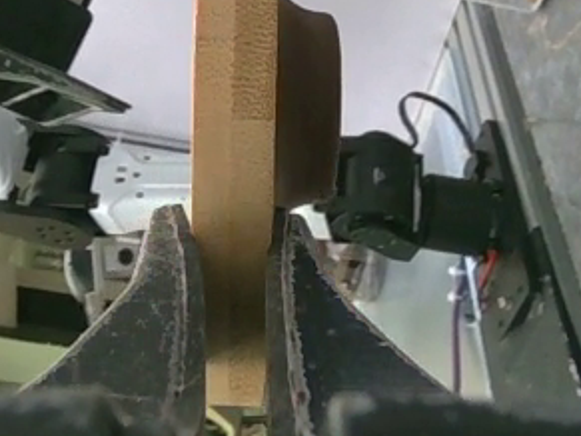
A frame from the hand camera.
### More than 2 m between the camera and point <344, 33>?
No

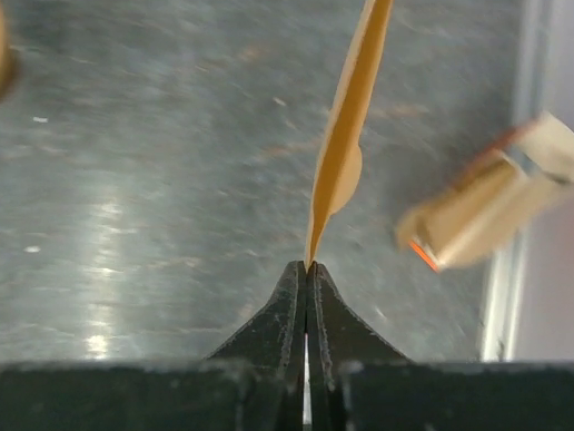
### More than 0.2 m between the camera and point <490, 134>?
Yes

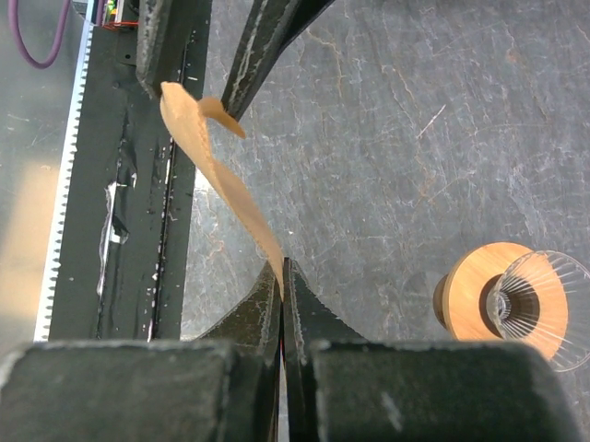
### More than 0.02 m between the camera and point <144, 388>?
Yes

